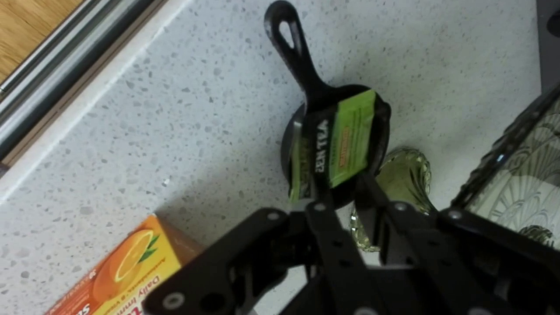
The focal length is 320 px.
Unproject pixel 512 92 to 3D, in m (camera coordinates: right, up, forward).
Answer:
(0.278, 0.080, 0.389)

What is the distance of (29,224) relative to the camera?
5.96 inches

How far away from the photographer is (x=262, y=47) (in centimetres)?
18.7

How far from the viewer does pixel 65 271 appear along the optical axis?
168 mm

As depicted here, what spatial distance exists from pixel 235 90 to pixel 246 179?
0.060 m

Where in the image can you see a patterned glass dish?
[520, 193]

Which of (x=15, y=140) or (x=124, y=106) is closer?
(x=124, y=106)

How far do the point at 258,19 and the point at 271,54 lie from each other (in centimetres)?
2.1

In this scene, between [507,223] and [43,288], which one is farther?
[507,223]

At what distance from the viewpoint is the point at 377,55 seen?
24.1 centimetres

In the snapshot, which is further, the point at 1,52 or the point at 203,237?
the point at 1,52

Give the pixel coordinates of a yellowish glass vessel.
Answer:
[402,177]

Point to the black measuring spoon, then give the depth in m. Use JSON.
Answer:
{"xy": [304, 72], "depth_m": 0.182}

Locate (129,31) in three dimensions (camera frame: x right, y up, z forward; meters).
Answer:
(-0.102, 0.085, 0.214)

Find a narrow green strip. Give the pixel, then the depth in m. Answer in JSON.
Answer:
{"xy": [295, 168], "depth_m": 0.201}

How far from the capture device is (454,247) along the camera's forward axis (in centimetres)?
11.6

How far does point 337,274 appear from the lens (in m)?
0.082

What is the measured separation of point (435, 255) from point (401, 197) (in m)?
0.201

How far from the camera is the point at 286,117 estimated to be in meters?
0.214

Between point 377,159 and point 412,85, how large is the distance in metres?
0.081

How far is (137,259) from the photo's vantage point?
0.162 meters
